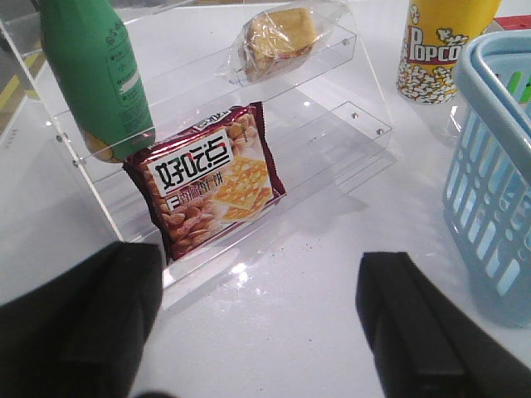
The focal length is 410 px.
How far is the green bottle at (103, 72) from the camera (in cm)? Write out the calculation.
True span ≈ 6.3 cm
Opposite edges: (59, 87), (135, 62)
Span in pixels = sqrt((135 - 59)^2 + (87 - 62)^2) = 80 px
Distance from the camera = focal length * true span / span in pixels = 410 * 6.3 / 80 = 32.3 cm
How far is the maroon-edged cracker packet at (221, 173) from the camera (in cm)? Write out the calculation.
True span ≈ 13.4 cm
Opposite edges: (149, 209), (269, 151)
Span in pixels = sqrt((269 - 149)^2 + (209 - 151)^2) = 133 px
Distance from the camera = focal length * true span / span in pixels = 410 * 13.4 / 133 = 41.3 cm
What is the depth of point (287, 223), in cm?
45.4
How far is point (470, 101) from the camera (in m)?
0.320
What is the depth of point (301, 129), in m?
0.564
